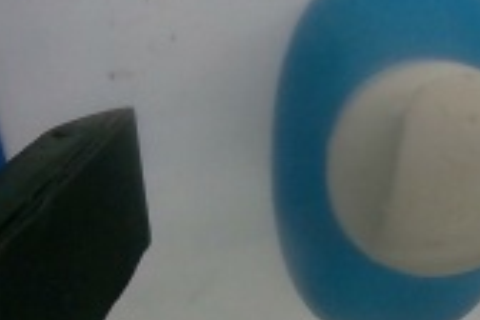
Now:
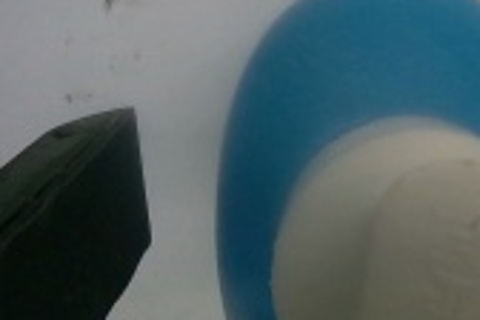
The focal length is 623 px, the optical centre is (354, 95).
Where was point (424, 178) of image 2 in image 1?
[438, 86]
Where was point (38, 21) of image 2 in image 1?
[84, 6]
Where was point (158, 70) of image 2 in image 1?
[192, 50]
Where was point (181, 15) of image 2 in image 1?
[213, 1]
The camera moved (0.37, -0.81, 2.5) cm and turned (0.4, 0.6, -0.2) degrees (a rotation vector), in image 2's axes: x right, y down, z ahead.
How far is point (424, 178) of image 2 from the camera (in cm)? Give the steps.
In image 1: (438, 86)
Lens distortion: small
Corrected for the turn = (438, 86) rotated by (-0.4, -0.6, 0.2) degrees = (431, 91)
Disparity in y = 91 - 178 = -87 px
Pixels from centre = 91 - 95 = -4 px
Depth = (focal length · move down - pixels from centre · move ahead) / disparity = (623 · (-0.81) - (-4) · 2.5) / (-87) = (-504.63 - (-10)) / (-87) = -494.63 / (-87) = 5.7 cm
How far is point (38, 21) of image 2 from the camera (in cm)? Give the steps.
In image 1: (84, 6)
Lens distortion: small
Corrected for the turn = (84, 6) rotated by (-0.4, -0.6, 0.2) degrees = (77, 9)
Disparity in x = 77 - 38 = 39 px
Pixels from centre = 77 - 354 = -277 px
Depth = (focal length · move right - pixels from centre · move ahead) / disparity = (623 · 0.37 - (-277) · 2.5) / 39 = (230.51 - (-692.5)) / 39 = 923.01 / 39 = 23.7 cm
